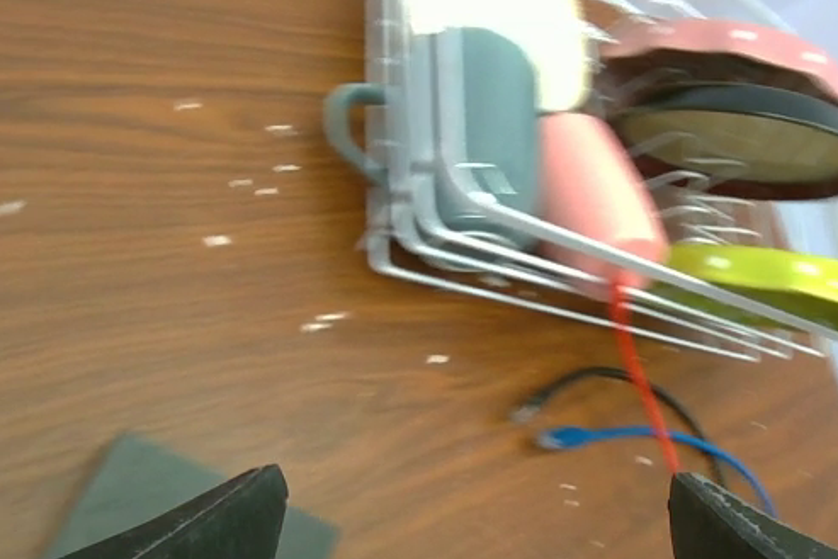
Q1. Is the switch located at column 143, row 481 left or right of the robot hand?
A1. Left

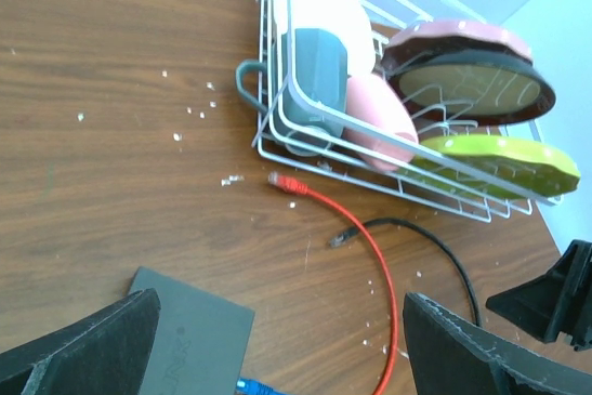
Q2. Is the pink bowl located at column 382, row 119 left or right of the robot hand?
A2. Right

